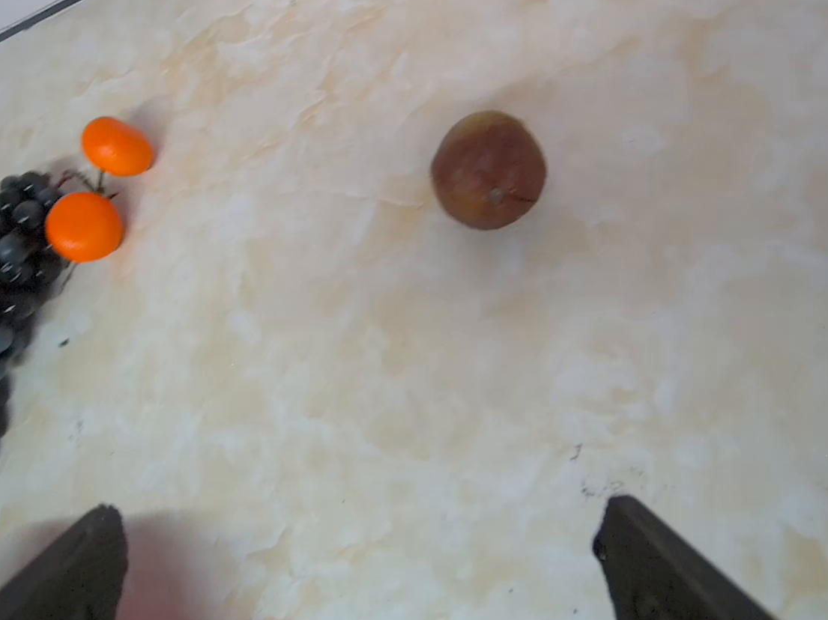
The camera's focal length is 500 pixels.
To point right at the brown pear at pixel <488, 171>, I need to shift 5.3 centimetres right and 1.7 centimetres up.
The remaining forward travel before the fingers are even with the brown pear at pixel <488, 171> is 14.8 centimetres.
